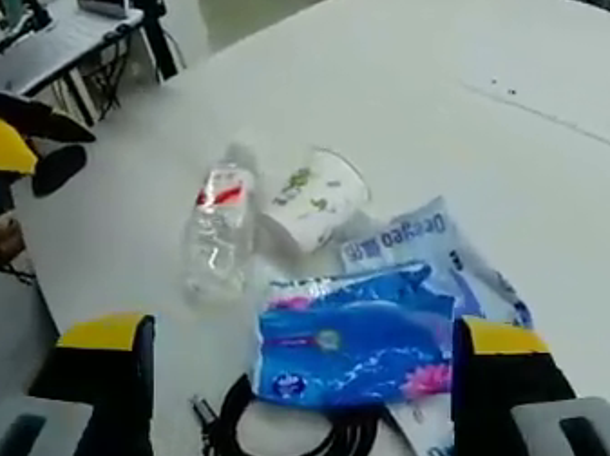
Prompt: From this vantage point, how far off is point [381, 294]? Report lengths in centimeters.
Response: Looks like 28.1 centimeters.

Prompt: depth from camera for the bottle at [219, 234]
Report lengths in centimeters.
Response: About 31.0 centimeters from the camera.

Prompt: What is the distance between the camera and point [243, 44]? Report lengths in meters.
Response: About 0.668 meters from the camera.

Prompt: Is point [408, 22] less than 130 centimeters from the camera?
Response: Yes

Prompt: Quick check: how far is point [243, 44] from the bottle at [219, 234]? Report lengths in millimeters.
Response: Roughly 509 millimeters.

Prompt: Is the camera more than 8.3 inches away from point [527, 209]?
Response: Yes

